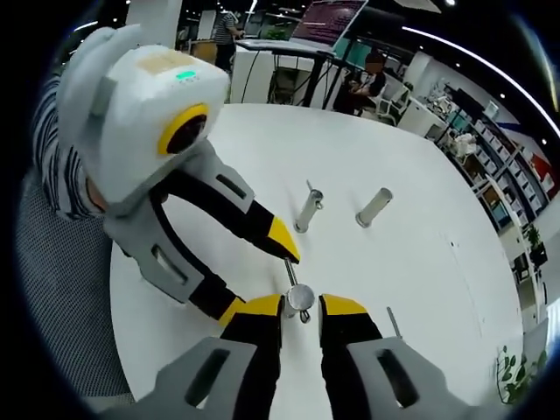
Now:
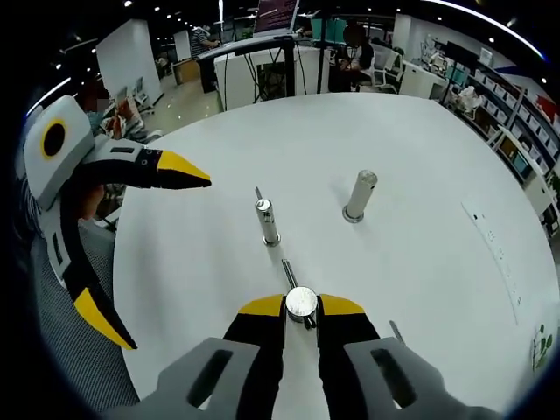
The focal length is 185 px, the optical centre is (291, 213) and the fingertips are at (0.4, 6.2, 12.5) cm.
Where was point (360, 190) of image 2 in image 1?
[377, 202]
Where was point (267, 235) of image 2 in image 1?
[300, 221]
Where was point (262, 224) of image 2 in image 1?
[305, 210]
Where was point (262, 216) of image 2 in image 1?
[312, 203]
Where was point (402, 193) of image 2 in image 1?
[399, 214]
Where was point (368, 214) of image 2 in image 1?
[375, 224]
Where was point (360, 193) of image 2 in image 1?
[376, 205]
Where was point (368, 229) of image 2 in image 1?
[373, 235]
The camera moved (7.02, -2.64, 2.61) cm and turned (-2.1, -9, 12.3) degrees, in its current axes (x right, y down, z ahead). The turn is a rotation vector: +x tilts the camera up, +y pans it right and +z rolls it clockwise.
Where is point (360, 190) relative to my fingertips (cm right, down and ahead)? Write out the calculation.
In image 1: (377, 202)
Lens distortion: too large to triangulate
Depth by eye ≈ 17.3 cm
Right of the camera ≈ 6.8 cm
Down from the camera ≈ -2.3 cm
Offset = (right, down, depth) − fingertips = (6.8, -2.3, 17.3) − (0.4, 6.2, 12.5) = (6.4, -8.5, 4.8) cm
Is that point where the fingertips would close? no
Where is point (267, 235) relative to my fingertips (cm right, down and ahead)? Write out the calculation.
In image 1: (300, 221)
Lens distortion: small
Corrected for the turn = (300, 221) rotated by (2.1, 9, -12.3) degrees = (330, 209)
Disparity in x = 330 − 267 = 63 px
Pixels from centre = 330 − 291 = 39 px
Depth = (focal length × move right − pixels from centre × move ahead) / disparity = (185 × 7.02 − 39 × 2.61) / 63 = (1298.7 − 101.79) / 63 = 1196.91 / 63 = 19.0 cm
Right of the camera = (x − centre x) × depth / focal length = (267 − 291) × 19.0 / 185 = -2.5 cm
Down from the camera = (y − centre y) × depth / focal length = (235 − 213) × 19.0 / 185 = 2.3 cm
Offset = (right, down, depth) − fingertips = (-2.5, 2.3, 19.0) − (0.4, 6.2, 12.5) = (-2.9, -3.9, 6.5) cm
Is that point where the fingertips would close? no
